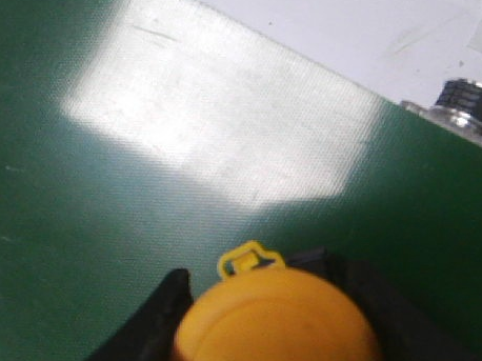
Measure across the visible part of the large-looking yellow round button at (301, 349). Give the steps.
True size ≈ 3.4 cm
Edge pixels: (173, 349), (379, 349)
Apparent size = 379 - 173 = 206 px
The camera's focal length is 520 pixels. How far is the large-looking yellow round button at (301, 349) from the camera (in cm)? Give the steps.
Depth = focal length · true size / apparent size = 520 · 3.4 / 206 = 8.6 cm
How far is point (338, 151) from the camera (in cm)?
16.3
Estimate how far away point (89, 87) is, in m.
0.17
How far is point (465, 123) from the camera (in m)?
0.19
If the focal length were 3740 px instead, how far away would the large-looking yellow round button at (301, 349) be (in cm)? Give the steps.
Depth = focal length · true size / apparent size = 3740 · 3.4 / 206 = 61.7 cm
